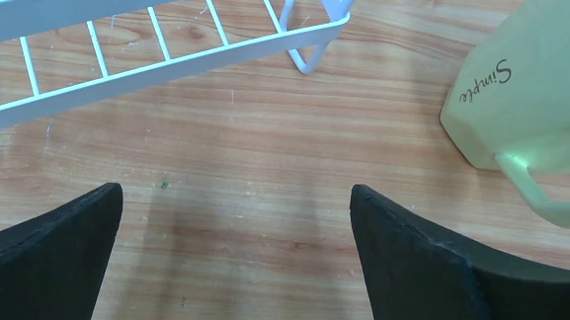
**Question:** Report fingertip-to-dish rack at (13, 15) range.
[1] 0.033 meters [2] 0.092 meters [3] 0.153 meters [4] 0.055 meters
**Answer:** [2]

